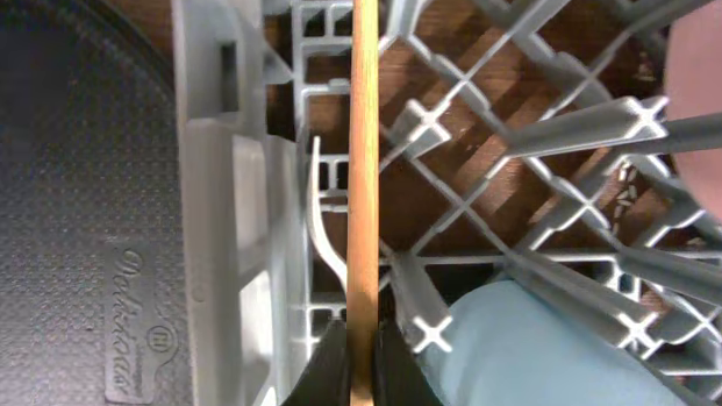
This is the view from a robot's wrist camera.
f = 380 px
[request] Estimate the camera's range to the spot at <56, 168>. I need it in metres. Just the number.
[reply] 0.186
[request] Estimate the camera's range to the spot at <222, 307>. I need it in metres. Just the number.
[reply] 0.093
[request] Estimate the camera's range to the spot at <373, 335>. I need it in metres. Just the number.
[reply] 0.088
[request] Estimate the camera's range to the spot at <105, 375>. I need it in metres. Just the number.
[reply] 0.193
[request] Estimate the camera's range to the spot at <359, 337>. I need it in metres. Just the number.
[reply] 0.088
[request] Estimate the camera's range to the spot at <553, 83>. I need it in metres. Just the number.
[reply] 0.178
